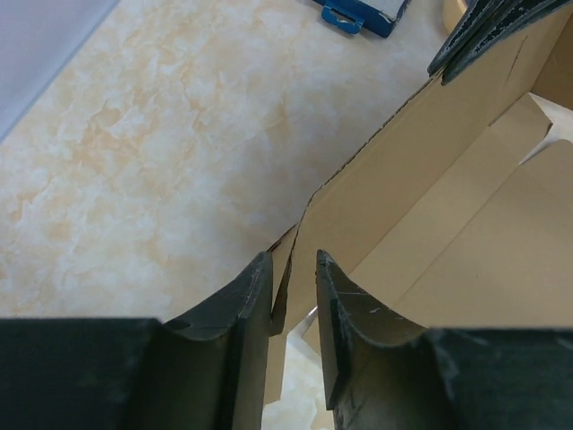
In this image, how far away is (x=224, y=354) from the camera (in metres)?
0.06

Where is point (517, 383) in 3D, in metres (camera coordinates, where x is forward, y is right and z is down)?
(0.030, 0.020, 0.015)

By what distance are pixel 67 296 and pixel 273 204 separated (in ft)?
0.77

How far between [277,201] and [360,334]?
324 millimetres

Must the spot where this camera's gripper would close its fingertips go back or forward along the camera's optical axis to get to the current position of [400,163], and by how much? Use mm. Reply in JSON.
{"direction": "forward", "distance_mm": 109}

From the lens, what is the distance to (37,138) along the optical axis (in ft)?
1.28

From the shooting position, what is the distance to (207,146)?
39.4 centimetres

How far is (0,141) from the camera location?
1.273ft

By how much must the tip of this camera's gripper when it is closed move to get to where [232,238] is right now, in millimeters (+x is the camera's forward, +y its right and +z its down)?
(228, -64, 6)

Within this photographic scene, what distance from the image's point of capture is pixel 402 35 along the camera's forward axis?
427 mm

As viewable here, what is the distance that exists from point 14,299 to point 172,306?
164 millimetres

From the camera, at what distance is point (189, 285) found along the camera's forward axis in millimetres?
367

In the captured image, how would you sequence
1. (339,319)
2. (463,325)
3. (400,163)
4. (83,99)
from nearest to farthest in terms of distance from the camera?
(339,319), (400,163), (463,325), (83,99)

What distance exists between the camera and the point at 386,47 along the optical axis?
423 millimetres

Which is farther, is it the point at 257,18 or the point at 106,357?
the point at 257,18

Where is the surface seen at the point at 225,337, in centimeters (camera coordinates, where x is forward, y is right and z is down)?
(6.1, -1.2, 2.1)

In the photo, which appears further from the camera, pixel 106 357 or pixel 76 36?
pixel 76 36

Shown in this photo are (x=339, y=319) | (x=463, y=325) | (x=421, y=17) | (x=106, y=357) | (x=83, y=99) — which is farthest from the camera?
(x=421, y=17)

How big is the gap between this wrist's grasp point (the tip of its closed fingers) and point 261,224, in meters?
0.23

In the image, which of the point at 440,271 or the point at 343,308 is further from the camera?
the point at 440,271

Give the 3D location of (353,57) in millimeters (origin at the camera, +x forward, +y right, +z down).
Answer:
(419, 75, -190)

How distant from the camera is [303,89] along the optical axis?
0.41m

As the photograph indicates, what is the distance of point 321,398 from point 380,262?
0.15 m

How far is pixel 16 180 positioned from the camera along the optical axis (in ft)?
1.25

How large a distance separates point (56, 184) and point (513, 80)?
1.628 feet

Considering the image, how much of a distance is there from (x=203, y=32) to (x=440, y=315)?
1.382 feet

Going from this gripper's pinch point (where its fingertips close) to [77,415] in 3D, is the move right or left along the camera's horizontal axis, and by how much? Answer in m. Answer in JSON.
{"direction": "left", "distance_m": 0.019}
